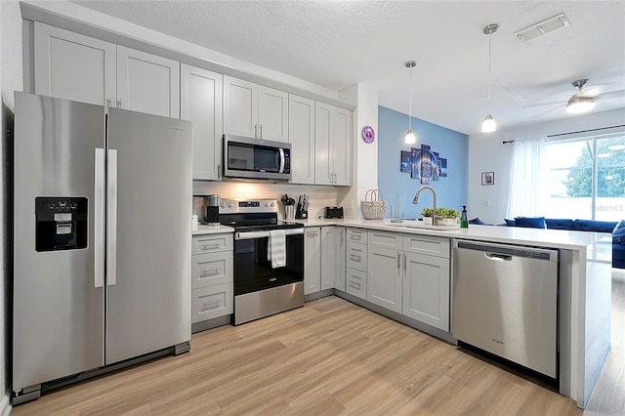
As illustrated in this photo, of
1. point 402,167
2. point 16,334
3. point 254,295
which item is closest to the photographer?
point 16,334

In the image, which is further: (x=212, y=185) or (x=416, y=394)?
(x=212, y=185)

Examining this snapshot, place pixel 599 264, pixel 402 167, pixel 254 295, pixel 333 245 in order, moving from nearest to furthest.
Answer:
pixel 599 264 → pixel 254 295 → pixel 333 245 → pixel 402 167

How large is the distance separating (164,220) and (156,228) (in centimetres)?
8

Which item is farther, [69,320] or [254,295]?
[254,295]

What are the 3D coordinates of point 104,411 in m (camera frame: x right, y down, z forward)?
(-1.12, 1.10, 1.54)

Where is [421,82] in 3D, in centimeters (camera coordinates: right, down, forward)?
(142, -164, 374)

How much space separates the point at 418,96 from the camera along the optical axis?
4.23m

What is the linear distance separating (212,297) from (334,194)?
7.45ft

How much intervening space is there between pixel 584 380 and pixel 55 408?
2914mm

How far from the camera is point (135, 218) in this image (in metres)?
1.90

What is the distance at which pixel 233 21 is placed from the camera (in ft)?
8.13

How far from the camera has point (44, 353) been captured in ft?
5.32

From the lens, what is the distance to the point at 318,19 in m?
2.42

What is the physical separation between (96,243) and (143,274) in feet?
1.13

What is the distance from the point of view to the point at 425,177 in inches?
216

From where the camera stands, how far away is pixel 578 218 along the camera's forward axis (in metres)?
5.33

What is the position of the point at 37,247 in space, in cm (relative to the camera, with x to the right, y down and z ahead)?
(-154, 22, 161)

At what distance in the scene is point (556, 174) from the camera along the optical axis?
5609 millimetres

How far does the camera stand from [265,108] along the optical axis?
3.17m

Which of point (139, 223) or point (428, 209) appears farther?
point (428, 209)

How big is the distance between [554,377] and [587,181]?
527 centimetres

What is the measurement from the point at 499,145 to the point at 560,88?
248 centimetres
